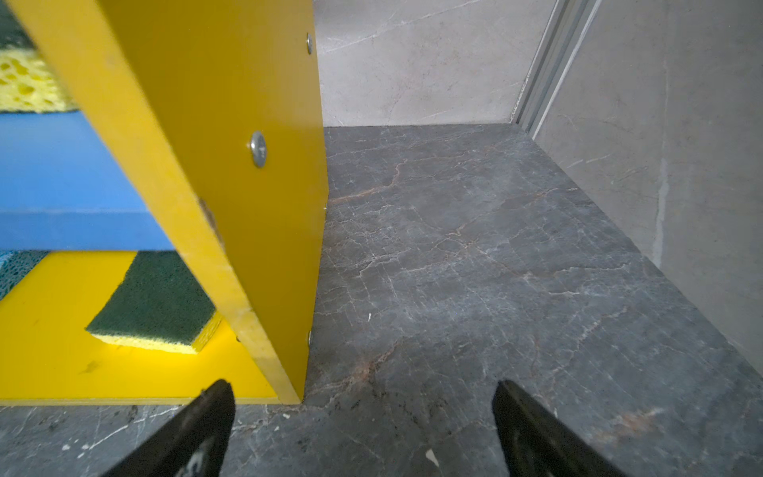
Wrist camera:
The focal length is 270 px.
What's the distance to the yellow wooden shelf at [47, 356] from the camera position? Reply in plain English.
The yellow wooden shelf at [47, 356] sits about 16.7 cm away.

